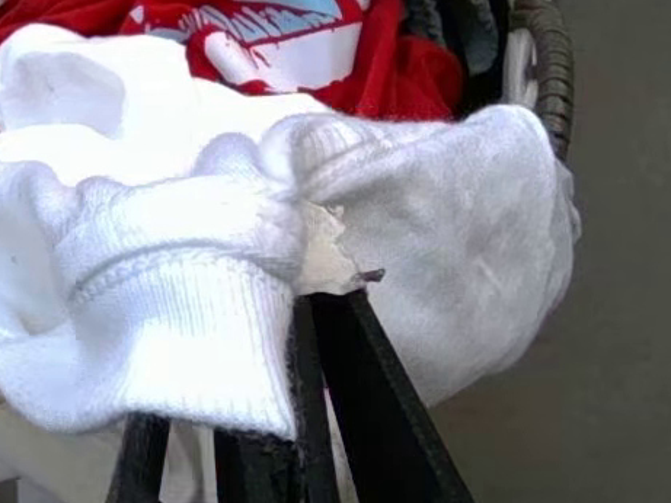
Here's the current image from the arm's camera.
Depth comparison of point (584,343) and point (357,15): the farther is point (584,343).
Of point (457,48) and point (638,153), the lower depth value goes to point (457,48).
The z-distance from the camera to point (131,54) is 38cm.
